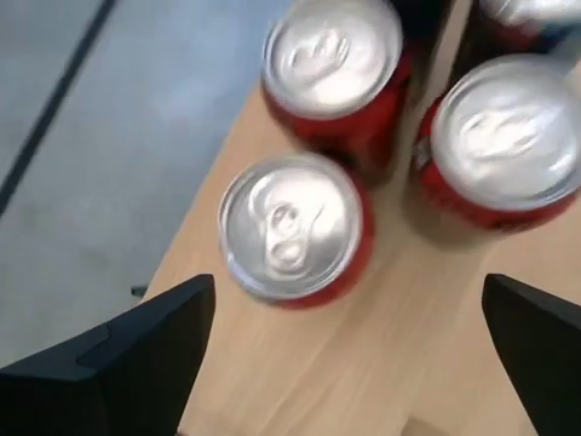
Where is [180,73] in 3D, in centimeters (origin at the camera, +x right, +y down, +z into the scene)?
(-38.9, -51.7, 142.1)

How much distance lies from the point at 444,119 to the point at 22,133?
179.6 centimetres

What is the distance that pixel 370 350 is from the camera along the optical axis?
0.800 ft

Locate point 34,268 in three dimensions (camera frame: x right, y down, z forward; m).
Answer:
(-0.921, 0.182, 1.444)

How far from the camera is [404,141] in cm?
25.7

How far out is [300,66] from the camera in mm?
144

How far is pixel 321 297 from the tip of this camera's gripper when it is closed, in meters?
0.034

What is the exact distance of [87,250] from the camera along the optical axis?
1.398 meters

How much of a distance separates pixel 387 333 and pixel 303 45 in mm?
177

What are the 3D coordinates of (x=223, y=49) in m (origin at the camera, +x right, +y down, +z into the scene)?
(-0.235, -0.597, 1.399)

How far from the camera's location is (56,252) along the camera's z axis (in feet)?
4.687

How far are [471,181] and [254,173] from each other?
77 millimetres

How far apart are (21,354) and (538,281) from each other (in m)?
1.644

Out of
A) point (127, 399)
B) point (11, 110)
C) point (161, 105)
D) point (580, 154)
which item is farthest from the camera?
point (11, 110)

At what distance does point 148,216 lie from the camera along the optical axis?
1.360 meters

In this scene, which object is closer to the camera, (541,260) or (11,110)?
(541,260)

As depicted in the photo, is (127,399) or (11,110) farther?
(11,110)

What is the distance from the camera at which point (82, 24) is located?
1.558 metres

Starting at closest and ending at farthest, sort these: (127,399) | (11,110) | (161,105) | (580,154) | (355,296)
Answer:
(127,399)
(580,154)
(355,296)
(161,105)
(11,110)

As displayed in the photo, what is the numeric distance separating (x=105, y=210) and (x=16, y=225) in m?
0.381

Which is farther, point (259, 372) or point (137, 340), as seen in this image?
point (259, 372)

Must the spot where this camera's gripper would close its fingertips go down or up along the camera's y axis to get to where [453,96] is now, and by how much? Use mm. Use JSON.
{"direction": "up", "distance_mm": 63}

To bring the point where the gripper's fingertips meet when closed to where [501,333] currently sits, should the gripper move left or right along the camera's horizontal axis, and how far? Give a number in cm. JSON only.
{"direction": "right", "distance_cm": 3.6}

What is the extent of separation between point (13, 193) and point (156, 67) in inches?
28.30

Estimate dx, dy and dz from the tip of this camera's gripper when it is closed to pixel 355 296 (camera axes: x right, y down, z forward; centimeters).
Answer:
(2.7, 3.0, 14.2)

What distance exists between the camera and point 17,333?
4.682 ft

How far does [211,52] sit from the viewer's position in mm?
1408
